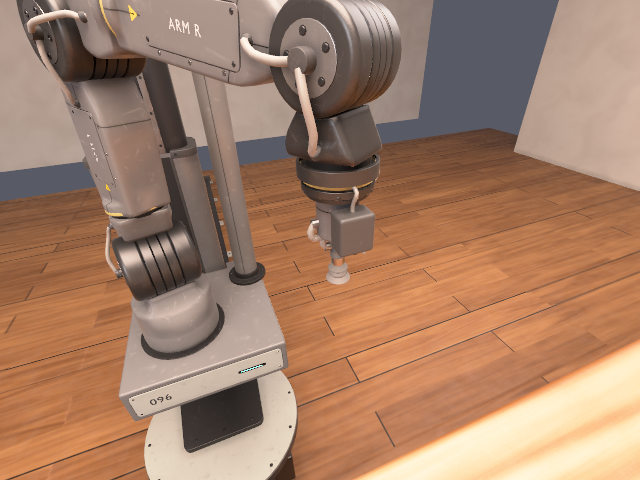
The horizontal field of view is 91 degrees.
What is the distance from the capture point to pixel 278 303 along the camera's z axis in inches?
66.32

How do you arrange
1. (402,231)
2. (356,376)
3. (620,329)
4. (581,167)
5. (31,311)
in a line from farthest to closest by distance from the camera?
(581,167) → (402,231) → (31,311) → (620,329) → (356,376)

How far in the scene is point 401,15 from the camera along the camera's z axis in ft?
14.606

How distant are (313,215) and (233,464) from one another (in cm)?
187.6

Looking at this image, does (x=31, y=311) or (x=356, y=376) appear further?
(x=31, y=311)

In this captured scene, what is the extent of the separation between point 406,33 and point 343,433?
17.167ft

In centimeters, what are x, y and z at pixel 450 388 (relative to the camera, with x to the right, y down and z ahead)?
(51.9, 59.1, 124.8)

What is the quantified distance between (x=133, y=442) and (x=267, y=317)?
0.911 meters

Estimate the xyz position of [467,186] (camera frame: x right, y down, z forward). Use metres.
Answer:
(1.366, -0.495, 2.903)

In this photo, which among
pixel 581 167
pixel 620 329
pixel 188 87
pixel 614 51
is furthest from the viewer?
pixel 188 87

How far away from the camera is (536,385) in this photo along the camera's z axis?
1.247m

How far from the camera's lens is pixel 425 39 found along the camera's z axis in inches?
186.90

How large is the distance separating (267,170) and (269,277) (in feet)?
6.137

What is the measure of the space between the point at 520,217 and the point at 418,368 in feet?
5.543

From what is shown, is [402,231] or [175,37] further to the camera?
[402,231]

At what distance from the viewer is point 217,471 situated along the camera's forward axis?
81.4cm

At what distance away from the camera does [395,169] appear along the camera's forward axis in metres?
3.337

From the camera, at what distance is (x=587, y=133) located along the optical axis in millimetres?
2965

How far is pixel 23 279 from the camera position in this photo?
6.346ft

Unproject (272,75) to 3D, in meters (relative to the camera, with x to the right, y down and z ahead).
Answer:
(-0.033, -0.114, 0.216)

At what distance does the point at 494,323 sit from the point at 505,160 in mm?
2620

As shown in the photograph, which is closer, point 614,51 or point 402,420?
point 402,420

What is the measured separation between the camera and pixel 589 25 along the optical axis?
9.086 feet
